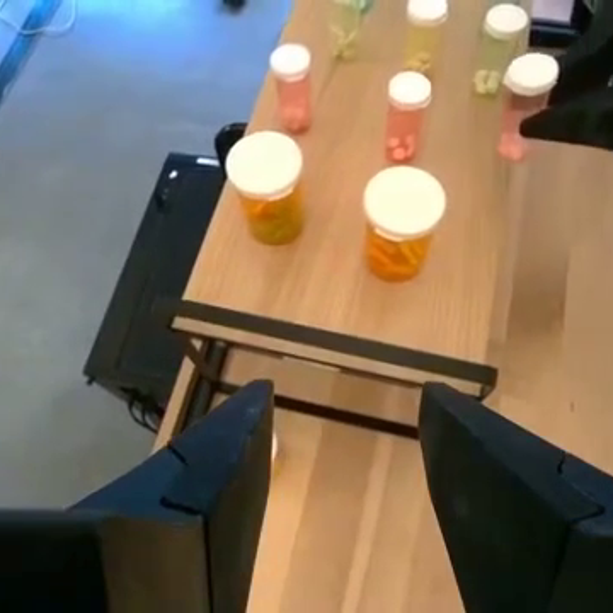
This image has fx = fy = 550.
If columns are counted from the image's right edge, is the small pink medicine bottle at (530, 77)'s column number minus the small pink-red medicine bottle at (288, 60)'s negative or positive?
negative
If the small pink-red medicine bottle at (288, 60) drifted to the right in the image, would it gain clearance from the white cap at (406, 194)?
no
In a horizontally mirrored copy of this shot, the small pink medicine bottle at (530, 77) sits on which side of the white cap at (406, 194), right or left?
left
